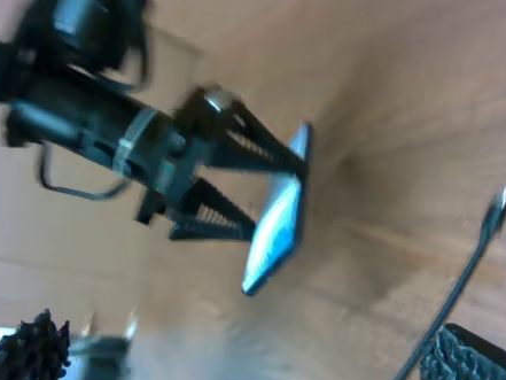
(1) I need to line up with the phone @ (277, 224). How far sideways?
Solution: right by 1.4 cm
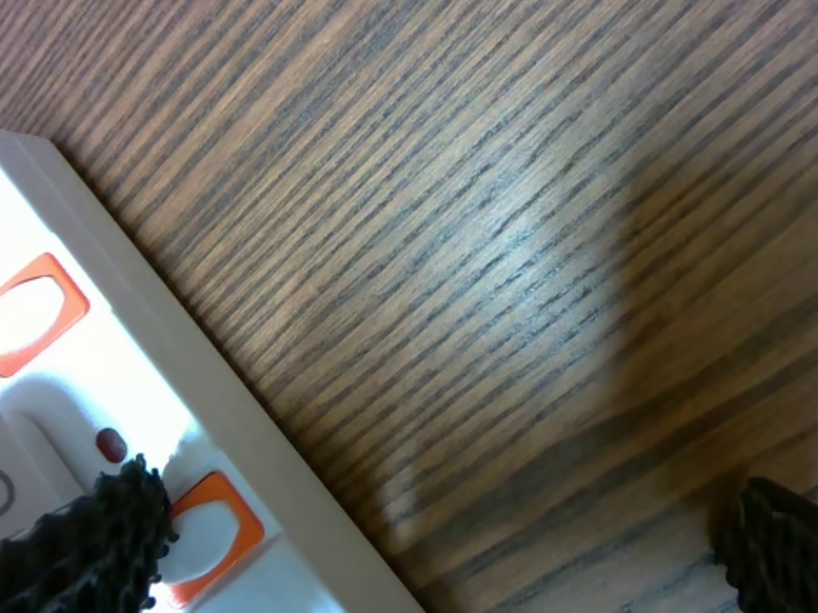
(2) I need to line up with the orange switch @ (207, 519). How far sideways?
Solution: left by 4.6 cm
